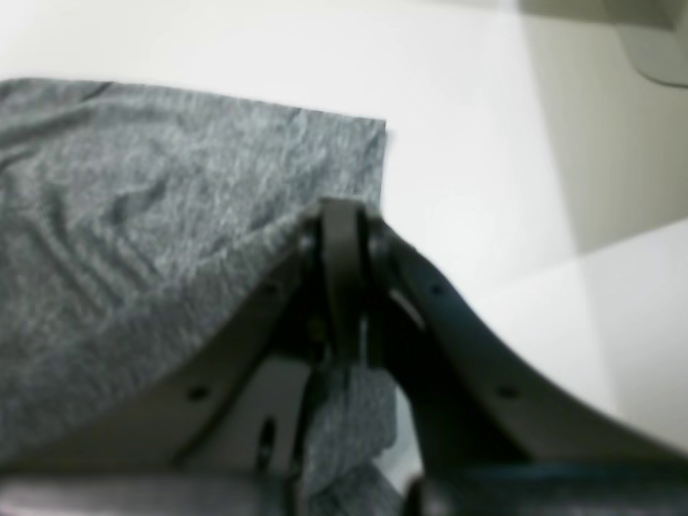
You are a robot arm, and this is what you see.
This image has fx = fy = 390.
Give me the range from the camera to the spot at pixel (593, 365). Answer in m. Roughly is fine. 0.23 m
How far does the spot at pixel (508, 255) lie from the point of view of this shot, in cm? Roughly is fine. 26 cm
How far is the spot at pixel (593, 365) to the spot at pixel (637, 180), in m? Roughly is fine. 0.16 m
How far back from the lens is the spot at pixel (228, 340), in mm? 71 mm
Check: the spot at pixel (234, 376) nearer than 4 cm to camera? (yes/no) No
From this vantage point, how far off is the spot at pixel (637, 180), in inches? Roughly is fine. 12 in
